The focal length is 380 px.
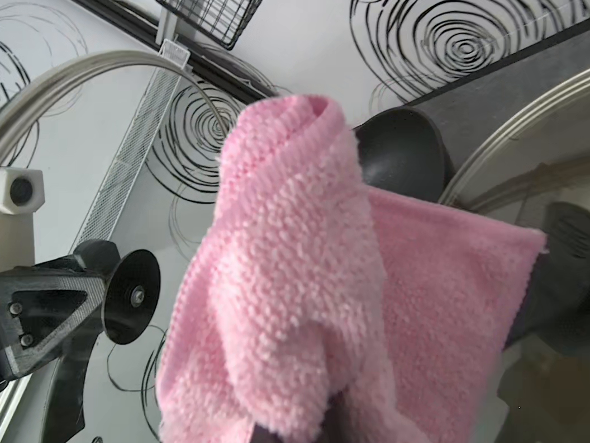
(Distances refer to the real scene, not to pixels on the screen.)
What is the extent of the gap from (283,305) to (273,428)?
0.065 feet

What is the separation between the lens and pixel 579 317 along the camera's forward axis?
0.182 m

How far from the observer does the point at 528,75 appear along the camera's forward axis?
0.432 meters

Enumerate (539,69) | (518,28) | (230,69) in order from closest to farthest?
(539,69) < (518,28) < (230,69)

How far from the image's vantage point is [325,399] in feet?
0.234

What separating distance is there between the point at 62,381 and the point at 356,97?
647 millimetres

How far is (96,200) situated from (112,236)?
0.270ft

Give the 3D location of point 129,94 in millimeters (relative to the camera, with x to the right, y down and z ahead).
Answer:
(-337, -242, 756)

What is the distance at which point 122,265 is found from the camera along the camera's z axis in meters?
0.260

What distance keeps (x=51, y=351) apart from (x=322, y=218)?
0.867 ft

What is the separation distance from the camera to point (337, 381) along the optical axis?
0.240 ft

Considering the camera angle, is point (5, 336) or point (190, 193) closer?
point (5, 336)

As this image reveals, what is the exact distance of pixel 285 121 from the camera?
82 millimetres

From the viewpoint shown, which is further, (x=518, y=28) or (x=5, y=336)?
(x=518, y=28)

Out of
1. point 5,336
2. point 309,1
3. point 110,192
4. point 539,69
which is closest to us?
point 5,336

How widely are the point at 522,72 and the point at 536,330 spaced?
365 millimetres

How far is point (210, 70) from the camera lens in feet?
2.657

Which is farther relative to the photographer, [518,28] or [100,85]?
[100,85]

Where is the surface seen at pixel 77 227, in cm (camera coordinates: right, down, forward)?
(-40.9, 0.9, 71.0)

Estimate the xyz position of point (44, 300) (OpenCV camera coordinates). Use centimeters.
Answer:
(-17.1, 5.0, 26.1)

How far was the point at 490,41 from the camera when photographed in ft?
1.641

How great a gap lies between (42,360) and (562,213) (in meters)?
0.327

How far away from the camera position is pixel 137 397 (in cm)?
75.9
